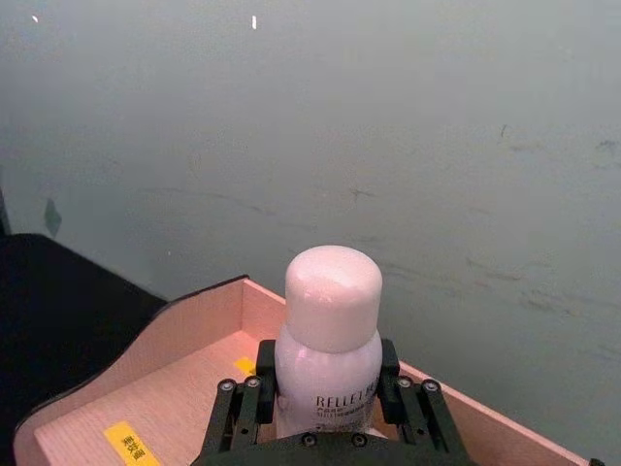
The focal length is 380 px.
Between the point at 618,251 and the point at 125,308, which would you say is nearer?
the point at 618,251

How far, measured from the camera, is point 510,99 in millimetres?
263

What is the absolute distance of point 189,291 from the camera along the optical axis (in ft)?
1.742

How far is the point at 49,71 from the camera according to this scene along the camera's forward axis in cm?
59.0

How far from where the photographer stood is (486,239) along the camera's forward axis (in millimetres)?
295

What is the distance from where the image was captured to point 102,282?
593 millimetres

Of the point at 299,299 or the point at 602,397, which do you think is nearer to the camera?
the point at 299,299

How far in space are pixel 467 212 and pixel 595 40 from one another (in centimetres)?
13.1

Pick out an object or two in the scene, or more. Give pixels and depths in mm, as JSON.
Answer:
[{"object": "tiered storage box", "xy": [175, 387], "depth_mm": 288}, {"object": "facial cleanser", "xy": [328, 349], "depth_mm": 128}]

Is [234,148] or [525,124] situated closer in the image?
[525,124]

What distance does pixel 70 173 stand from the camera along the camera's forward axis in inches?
24.91

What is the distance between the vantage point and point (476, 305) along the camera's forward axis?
312 mm

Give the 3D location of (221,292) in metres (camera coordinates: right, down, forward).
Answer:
(-0.075, 0.052, 0.334)

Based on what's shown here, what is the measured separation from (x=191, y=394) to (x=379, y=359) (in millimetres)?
196

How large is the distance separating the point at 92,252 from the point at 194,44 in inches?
16.85

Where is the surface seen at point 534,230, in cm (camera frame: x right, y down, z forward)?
(16.4, -0.2, 27.5)

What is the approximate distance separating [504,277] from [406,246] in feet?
0.264

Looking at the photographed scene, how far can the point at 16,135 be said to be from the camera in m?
0.710
